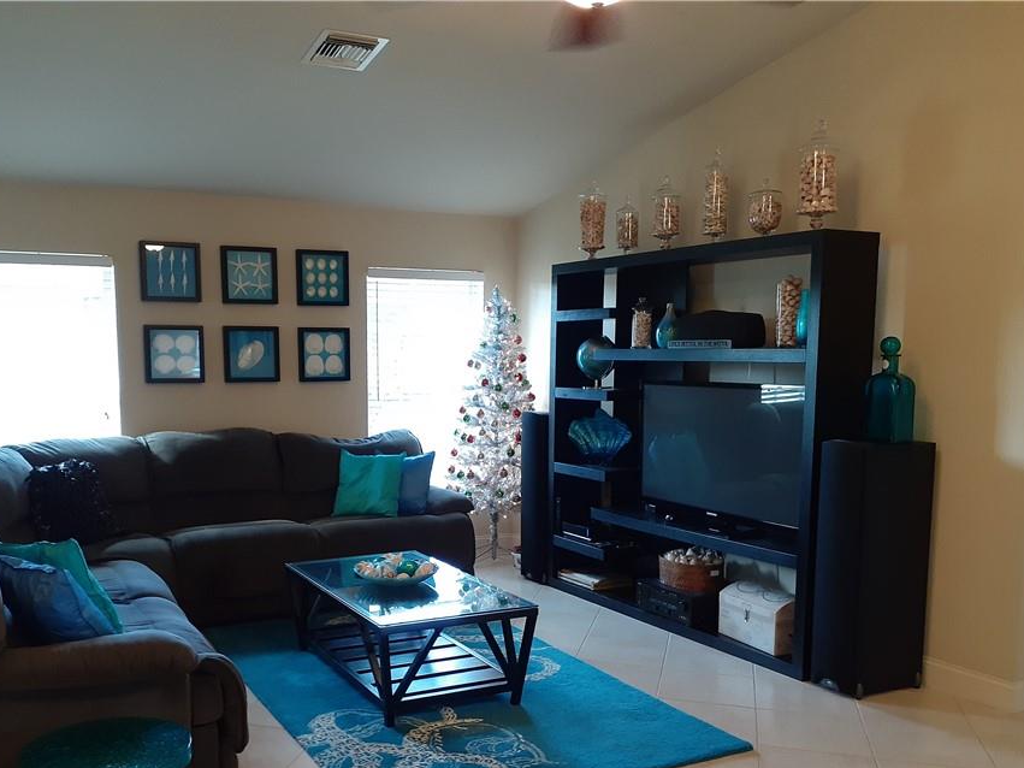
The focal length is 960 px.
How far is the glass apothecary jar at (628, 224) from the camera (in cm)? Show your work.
Edges: (626, 203), (626, 252)
True size ≈ 28.7 cm
Apparent size = 252 − 203 = 49 px
Depth = focal length × true size ÷ apparent size = 960 × 28.7 ÷ 49 = 562.3 cm
